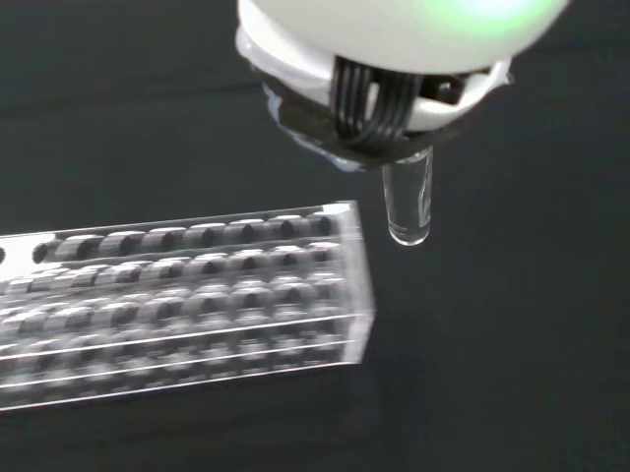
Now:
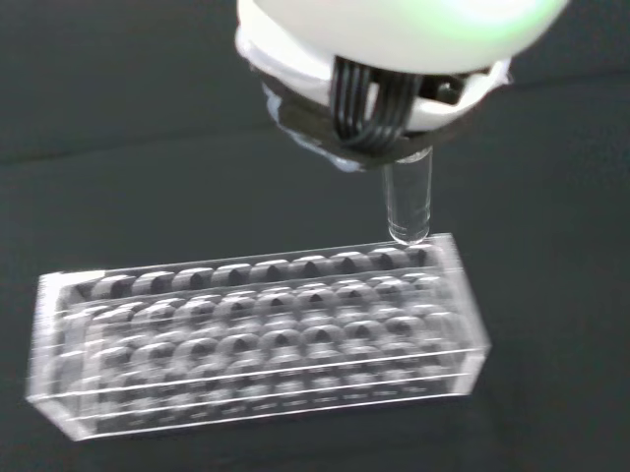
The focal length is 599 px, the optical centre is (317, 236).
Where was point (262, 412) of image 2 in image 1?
[186, 380]
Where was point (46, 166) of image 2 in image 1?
out of view
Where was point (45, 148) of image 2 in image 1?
out of view
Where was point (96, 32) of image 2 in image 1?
out of view
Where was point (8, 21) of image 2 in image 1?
out of view
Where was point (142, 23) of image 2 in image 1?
out of view
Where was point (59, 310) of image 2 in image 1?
out of view
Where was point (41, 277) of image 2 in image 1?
out of view
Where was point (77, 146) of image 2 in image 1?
out of view
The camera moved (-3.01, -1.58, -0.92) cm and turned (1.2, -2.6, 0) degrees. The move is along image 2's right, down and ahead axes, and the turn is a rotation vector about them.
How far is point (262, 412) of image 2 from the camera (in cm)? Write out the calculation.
Same point in image 1: (186, 380)
Lens distortion: small
Corrected for the turn = (186, 380) rotated by (-1.2, 2.6, 0) degrees = (214, 392)
Shift in x = 214 - 262 = -48 px
Pixels from centre = 214 - 317 = -103 px
Depth = (focal length * move right - pixels from centre * move ahead) / shift = (599 * (-3.01) - (-103) * (-0.92)) / (-48) = (-1802.99 - 94.76) / (-48) = -1897.75 / (-48) = 39.5 cm
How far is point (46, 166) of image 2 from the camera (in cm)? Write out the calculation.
Same point in image 1: out of view, so can't triangulate
Depth ~ 51.5 cm
